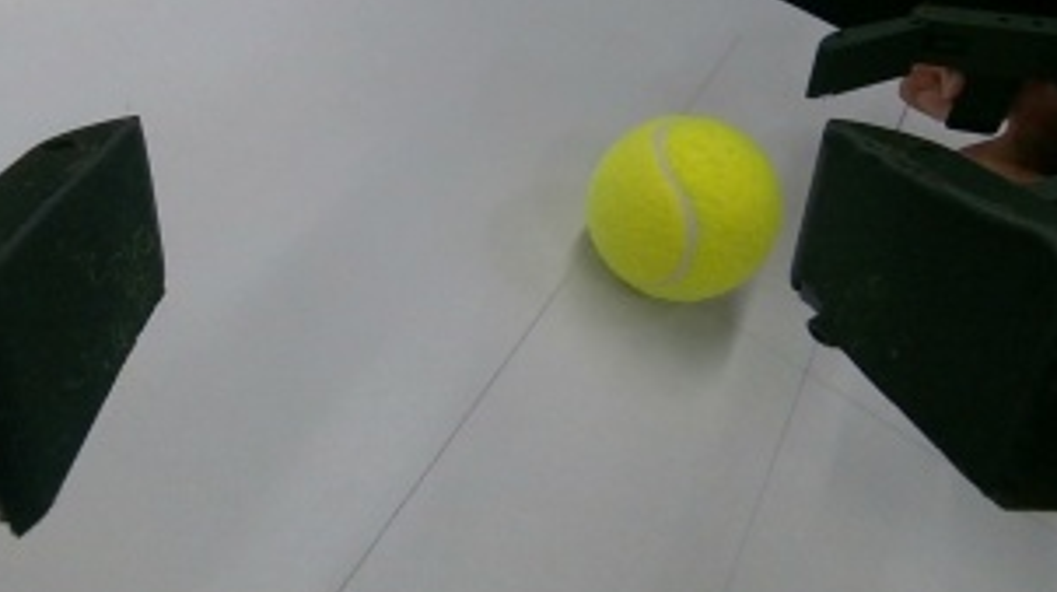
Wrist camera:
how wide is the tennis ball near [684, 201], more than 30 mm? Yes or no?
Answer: yes
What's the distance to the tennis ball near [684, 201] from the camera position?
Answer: 24.7 cm
